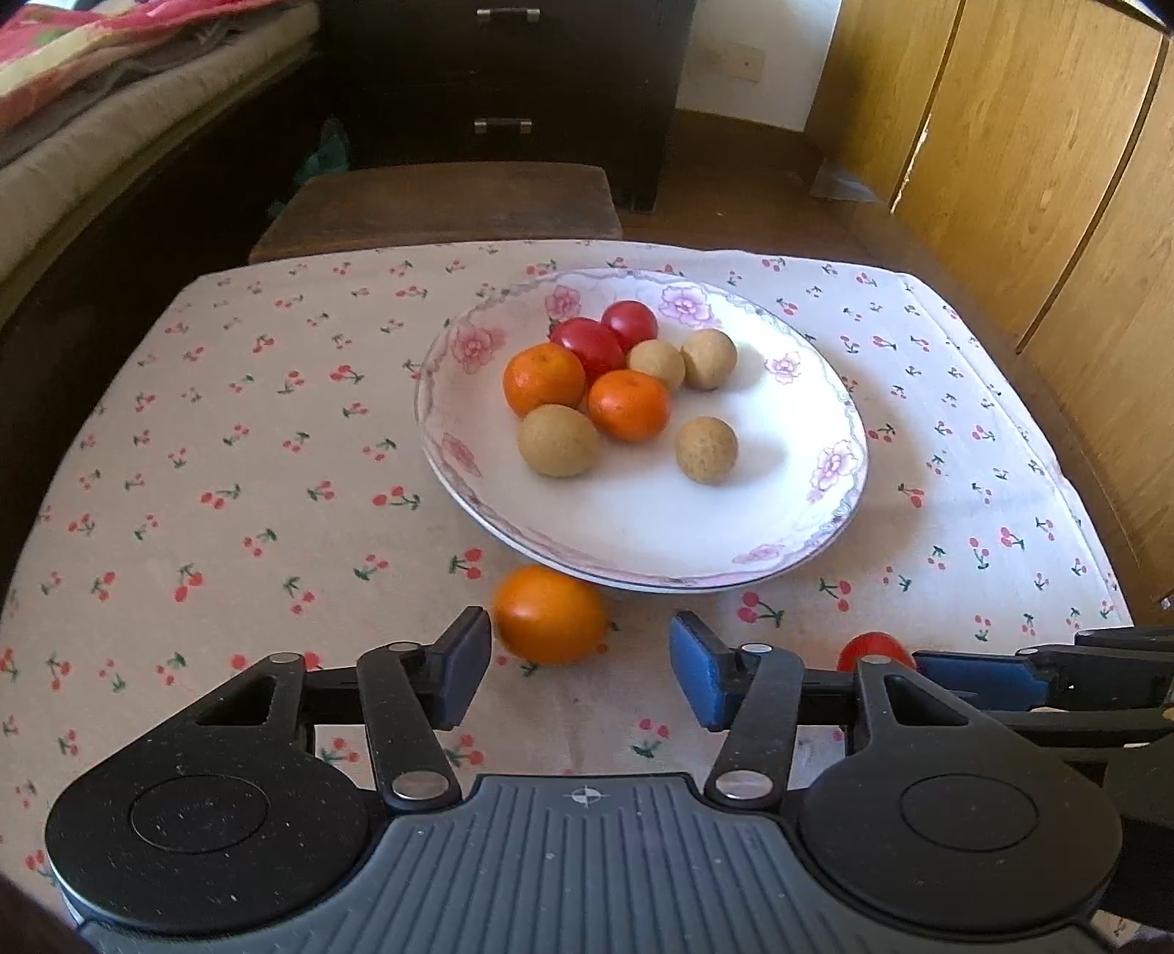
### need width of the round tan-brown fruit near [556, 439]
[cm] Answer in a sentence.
The estimated width of the round tan-brown fruit near [556, 439] is 3.1 centimetres.

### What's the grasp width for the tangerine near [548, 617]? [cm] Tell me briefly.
Edge to edge, the tangerine near [548, 617] spans 3.3 centimetres.

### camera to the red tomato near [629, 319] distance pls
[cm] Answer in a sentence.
From where the picture was taken, the red tomato near [629, 319] is about 24.8 centimetres away.

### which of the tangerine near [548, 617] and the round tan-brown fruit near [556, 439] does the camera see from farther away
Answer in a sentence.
Between the tangerine near [548, 617] and the round tan-brown fruit near [556, 439], the object deeper in the scene is the round tan-brown fruit.

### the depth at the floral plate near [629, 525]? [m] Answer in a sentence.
From the lens, the floral plate near [629, 525] is about 0.208 metres away.

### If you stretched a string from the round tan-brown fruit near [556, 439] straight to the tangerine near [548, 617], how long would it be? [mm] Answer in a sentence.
The real-world distance between the round tan-brown fruit near [556, 439] and the tangerine near [548, 617] is approximately 78 millimetres.

